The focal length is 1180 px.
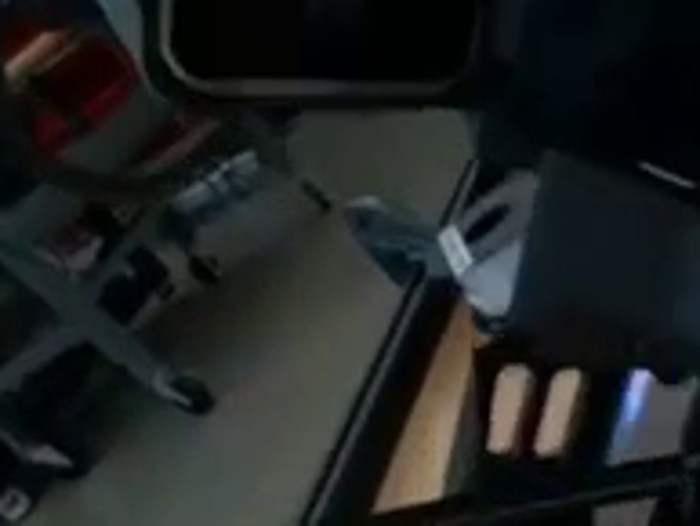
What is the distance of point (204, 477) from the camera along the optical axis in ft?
9.593

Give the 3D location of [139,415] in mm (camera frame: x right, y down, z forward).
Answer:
(-590, 454, 3687)

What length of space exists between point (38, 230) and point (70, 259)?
1.203 ft

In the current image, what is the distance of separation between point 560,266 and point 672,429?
3.7 cm

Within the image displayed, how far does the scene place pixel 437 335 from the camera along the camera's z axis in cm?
53.4

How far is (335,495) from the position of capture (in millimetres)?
451

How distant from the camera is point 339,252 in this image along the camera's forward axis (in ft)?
11.716

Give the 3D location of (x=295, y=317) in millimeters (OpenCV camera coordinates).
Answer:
(-134, 154, 3388)

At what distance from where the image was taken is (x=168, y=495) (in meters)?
2.994

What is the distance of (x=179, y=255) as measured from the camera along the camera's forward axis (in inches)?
169.47

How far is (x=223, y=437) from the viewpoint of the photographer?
304.8cm

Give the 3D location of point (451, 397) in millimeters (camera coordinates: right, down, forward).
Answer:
(42, 55, 484)

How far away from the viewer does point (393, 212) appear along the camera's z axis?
58.8 centimetres

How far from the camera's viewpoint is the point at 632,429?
7.11 inches
